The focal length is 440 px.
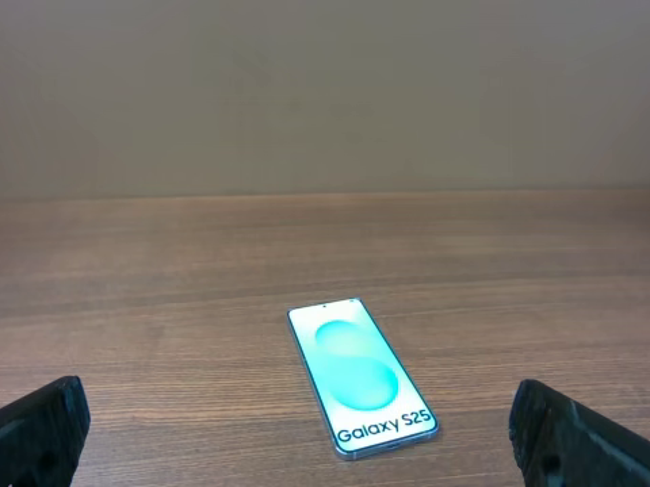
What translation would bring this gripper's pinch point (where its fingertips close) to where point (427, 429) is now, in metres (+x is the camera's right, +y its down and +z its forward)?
(0.069, 0.084, 0.184)

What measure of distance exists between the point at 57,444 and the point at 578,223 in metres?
0.61

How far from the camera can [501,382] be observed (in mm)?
328

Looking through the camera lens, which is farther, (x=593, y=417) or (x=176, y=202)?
(x=176, y=202)

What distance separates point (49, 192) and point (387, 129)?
46.9 cm

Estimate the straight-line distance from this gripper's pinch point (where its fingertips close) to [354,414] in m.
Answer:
0.21

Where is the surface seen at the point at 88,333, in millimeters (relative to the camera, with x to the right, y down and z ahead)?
(-197, 75, 357)

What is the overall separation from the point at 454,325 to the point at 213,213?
1.080 feet

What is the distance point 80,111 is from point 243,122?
0.663 ft

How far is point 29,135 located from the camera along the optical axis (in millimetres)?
541

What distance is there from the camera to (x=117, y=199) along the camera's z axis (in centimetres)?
58.8

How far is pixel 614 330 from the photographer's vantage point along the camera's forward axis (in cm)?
38.3

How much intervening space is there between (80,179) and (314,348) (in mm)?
433

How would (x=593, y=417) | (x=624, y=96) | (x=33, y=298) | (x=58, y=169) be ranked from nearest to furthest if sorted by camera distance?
(x=593, y=417)
(x=33, y=298)
(x=58, y=169)
(x=624, y=96)

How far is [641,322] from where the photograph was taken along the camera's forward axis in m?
0.40

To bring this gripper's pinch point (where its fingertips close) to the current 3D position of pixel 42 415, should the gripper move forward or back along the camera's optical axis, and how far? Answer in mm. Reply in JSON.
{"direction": "back", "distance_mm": 19}

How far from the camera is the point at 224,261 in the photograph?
0.46m

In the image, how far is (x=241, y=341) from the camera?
355 millimetres

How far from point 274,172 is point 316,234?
0.14 m

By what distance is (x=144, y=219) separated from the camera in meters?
0.54

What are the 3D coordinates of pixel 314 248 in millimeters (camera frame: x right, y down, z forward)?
(-12, 5, 492)

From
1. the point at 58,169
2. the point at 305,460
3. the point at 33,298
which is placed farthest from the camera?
the point at 58,169

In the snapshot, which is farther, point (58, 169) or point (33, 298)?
point (58, 169)

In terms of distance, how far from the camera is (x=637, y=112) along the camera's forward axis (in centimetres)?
63.3

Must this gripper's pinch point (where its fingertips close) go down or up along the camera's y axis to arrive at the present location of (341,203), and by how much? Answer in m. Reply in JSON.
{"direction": "up", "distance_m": 0.088}

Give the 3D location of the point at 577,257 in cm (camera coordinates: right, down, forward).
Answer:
(27.8, 1.6, 49.3)

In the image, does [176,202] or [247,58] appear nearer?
[247,58]
